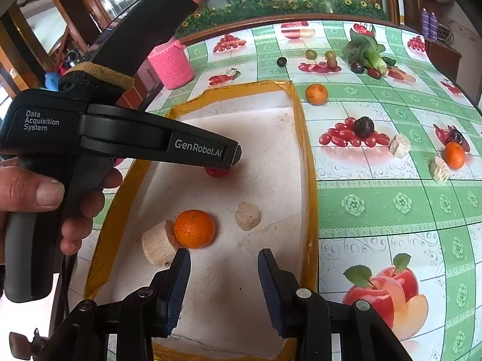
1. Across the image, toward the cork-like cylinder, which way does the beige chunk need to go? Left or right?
Left.
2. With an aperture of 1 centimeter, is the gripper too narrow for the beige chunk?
Yes.
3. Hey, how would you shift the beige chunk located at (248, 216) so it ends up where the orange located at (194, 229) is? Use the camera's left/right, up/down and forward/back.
Left 4.5 centimeters, down 1.1 centimeters, back 0.3 centimeters.
